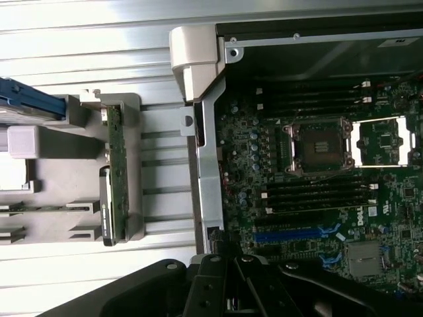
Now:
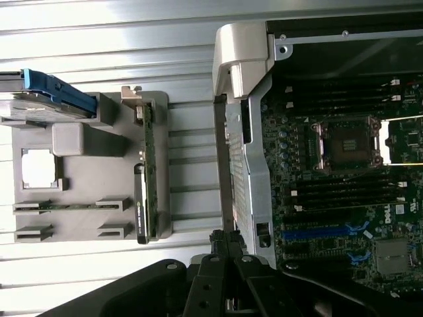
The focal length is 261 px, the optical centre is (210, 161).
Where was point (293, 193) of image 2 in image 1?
[263, 196]
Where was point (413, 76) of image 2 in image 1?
[385, 77]
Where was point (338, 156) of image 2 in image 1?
[309, 158]
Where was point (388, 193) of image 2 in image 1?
[361, 195]
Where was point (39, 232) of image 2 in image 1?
[9, 234]
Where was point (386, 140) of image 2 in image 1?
[357, 142]
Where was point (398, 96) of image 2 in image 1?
[369, 98]
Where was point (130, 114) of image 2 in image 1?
[99, 116]
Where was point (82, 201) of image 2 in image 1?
[55, 202]
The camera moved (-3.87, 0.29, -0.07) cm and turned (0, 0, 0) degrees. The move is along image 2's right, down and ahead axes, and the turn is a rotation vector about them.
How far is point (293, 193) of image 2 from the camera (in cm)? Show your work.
In image 1: (263, 196)
Lens distortion: small
Corrected for the turn = (263, 196) rotated by (0, 0, 0) degrees = (263, 196)
Disparity in x = 263 - 293 = -30 px
Pixels from centre = 263 - 210 = 53 px
Depth = (focal length * move right - pixels from centre * move ahead) / disparity = (261 * (-3.87) - 53 * (-0.07)) / (-30) = (-1010.07 - (-3.71)) / (-30) = -1006.36 / (-30) = 33.5 cm
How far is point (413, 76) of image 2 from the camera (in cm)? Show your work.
In image 1: (385, 77)
Lens distortion: small
Corrected for the turn = (385, 77) rotated by (0, 0, 0) degrees = (385, 77)
Disparity in x = 385 - 413 = -28 px
Pixels from centre = 385 - 210 = 175 px
Depth = (focal length * move right - pixels from centre * move ahead) / disparity = (261 * (-3.87) - 175 * (-0.07)) / (-28) = (-1010.07 - (-12.25)) / (-28) = -997.82 / (-28) = 35.6 cm
